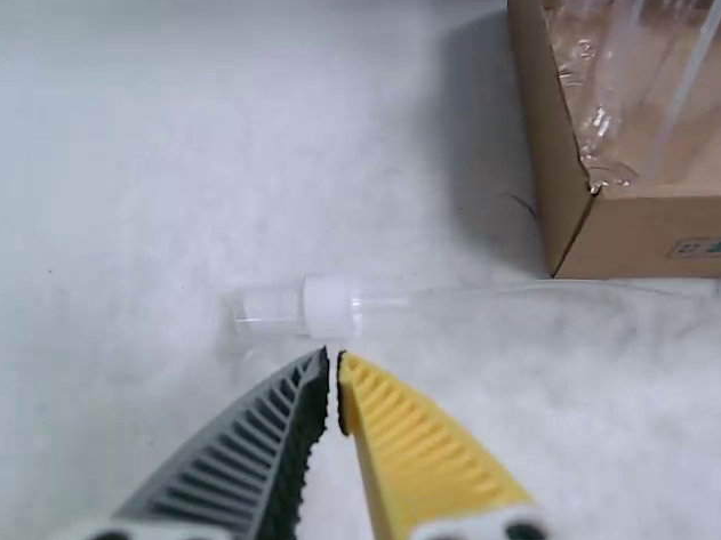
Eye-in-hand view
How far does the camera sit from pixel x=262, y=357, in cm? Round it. 19
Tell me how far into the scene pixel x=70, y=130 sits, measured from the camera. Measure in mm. 248
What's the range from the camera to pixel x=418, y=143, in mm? 225
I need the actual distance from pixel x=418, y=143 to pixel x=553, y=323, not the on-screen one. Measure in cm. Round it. 10
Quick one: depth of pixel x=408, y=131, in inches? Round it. 9
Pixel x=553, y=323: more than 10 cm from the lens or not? Yes.
